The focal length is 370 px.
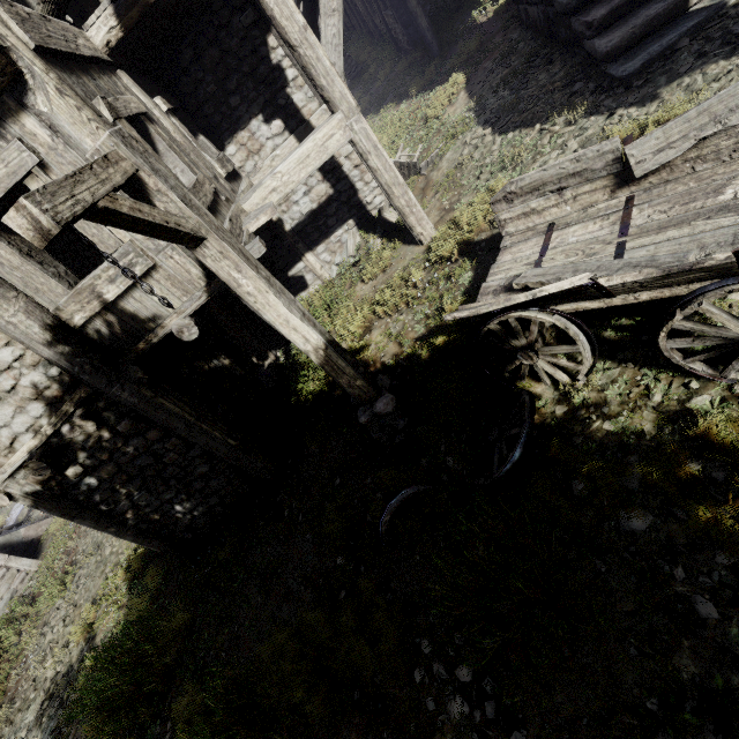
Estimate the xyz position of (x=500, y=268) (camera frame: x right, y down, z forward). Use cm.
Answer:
(167, -129, 472)

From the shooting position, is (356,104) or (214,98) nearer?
(356,104)

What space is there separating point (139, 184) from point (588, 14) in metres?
8.04

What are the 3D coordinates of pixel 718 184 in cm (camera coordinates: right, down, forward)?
(314, -166, 332)

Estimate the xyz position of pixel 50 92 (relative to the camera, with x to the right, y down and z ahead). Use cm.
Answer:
(-296, -256, 342)

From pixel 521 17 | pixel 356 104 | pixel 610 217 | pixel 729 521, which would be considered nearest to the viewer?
pixel 729 521

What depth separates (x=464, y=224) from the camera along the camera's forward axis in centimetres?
678

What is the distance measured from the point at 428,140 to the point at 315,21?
3.78m

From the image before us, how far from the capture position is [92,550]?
10750 mm

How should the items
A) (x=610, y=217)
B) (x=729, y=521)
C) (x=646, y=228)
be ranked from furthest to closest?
(x=610, y=217), (x=646, y=228), (x=729, y=521)

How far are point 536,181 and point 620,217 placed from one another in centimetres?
103

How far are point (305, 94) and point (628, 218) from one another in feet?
22.5

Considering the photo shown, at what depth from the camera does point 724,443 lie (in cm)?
292

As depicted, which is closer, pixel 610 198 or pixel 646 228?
pixel 646 228

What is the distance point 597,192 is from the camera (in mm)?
4078

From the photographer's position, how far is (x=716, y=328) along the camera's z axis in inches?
112

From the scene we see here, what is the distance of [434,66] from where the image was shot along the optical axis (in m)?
12.3

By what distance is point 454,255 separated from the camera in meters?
6.61

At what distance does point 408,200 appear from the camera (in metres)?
6.93

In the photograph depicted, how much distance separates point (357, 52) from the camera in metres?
19.1

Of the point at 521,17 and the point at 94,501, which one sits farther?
the point at 521,17

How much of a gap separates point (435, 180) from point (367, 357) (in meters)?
4.63

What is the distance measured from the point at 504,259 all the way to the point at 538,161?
299 centimetres
